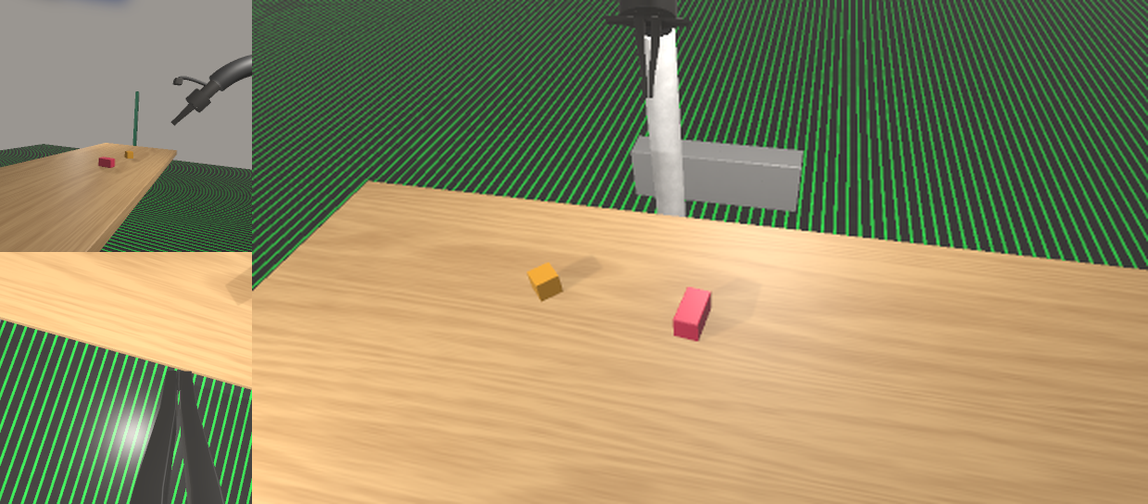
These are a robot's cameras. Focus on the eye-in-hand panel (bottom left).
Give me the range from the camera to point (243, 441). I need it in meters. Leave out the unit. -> 1.110
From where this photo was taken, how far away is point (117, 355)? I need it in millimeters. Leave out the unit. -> 1214
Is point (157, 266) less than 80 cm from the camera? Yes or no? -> Yes.
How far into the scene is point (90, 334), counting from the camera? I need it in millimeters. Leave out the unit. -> 353
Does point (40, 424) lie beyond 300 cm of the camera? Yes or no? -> No.
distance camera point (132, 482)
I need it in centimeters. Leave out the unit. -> 116.6
